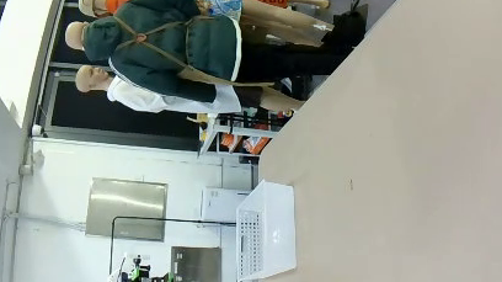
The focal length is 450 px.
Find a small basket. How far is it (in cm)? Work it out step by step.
Location: (263, 214)
Opposite edges: (263, 181), (267, 276)
Apparent size = sqrt((267 - 263)^2 + (276 - 181)^2) = 95 px
Actual size ≈ 23.7 cm
Depth = focal length * actual size / apparent size = 450 * 23.7 / 95 = 112.3 cm
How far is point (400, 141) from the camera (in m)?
0.61
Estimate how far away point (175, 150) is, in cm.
452.4
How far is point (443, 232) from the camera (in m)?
0.50
